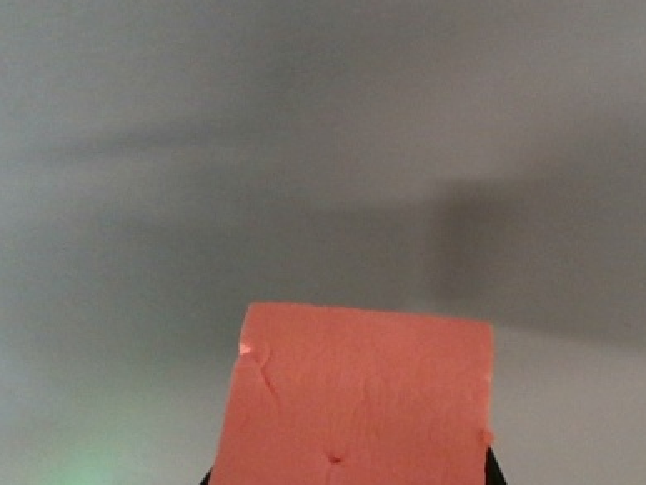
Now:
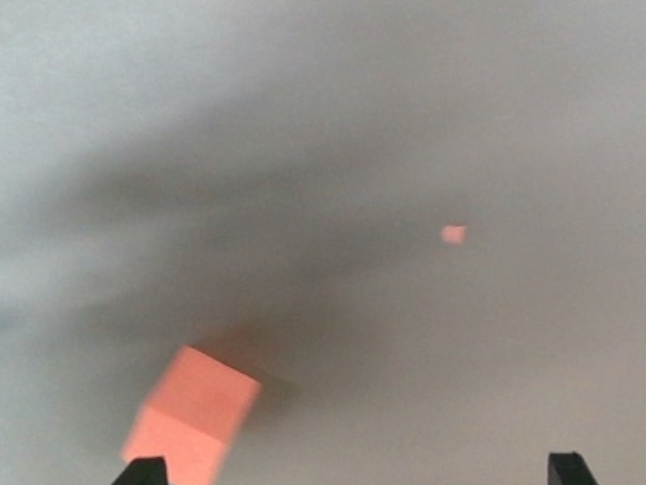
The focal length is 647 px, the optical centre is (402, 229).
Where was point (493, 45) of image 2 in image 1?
out of view
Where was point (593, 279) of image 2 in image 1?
out of view
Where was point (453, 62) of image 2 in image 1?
out of view
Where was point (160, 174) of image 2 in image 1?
out of view
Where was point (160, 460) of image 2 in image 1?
on the gripper
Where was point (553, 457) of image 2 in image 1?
on the gripper
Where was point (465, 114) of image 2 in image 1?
out of view
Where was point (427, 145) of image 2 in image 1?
out of view
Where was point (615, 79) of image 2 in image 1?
out of view
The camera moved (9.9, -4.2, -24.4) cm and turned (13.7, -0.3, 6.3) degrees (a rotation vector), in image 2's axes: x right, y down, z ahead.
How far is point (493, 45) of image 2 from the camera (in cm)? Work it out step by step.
Same point in image 1: out of view, so can't triangulate
Depth by eye ≈ 34.1 cm
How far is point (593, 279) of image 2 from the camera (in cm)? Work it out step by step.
Same point in image 1: out of view, so can't triangulate
Depth by eye ≈ 39.1 cm
